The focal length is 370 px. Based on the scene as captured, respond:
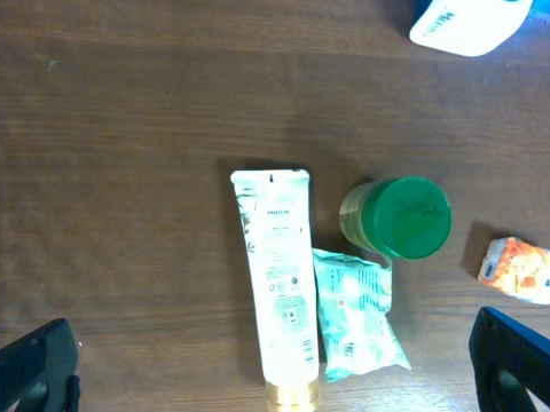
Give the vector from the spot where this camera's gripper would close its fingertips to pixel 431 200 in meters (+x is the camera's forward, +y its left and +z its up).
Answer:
(0.201, -0.127, 0.038)

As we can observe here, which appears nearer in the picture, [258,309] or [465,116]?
[258,309]

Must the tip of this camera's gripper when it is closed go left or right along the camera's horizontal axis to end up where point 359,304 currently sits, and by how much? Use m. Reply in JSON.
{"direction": "right", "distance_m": 0.078}

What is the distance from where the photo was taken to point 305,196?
1.157 ft

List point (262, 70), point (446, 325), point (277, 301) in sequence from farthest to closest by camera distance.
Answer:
point (446, 325), point (262, 70), point (277, 301)

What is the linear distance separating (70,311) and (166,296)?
0.086m

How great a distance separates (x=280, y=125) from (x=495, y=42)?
227 mm

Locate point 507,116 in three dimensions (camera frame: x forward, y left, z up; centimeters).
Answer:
(40.6, -25.0, 9.7)

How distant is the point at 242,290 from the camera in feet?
1.166

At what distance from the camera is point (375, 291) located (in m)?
0.328

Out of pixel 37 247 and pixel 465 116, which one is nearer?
pixel 37 247

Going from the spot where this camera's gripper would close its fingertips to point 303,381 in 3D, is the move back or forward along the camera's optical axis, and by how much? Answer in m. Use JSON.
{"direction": "forward", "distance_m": 0.221}

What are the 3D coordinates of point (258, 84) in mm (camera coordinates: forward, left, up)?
(363, 17, 119)

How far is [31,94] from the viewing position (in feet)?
1.078

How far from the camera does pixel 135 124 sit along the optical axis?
1.125 feet

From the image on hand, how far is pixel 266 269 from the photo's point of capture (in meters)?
0.324

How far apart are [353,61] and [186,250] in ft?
0.824

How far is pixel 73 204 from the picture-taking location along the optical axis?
0.332 meters

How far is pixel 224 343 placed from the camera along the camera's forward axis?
351 millimetres

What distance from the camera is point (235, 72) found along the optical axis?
0.359m

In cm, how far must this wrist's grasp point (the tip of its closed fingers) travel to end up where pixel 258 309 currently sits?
23.4

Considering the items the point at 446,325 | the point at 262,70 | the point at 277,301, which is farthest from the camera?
the point at 446,325

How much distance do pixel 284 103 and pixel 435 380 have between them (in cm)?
32.3

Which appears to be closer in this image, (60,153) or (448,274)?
(60,153)

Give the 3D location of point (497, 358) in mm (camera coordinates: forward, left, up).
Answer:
(80, -47, -33)

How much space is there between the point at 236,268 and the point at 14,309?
7.92 inches

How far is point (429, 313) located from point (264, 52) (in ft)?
1.025
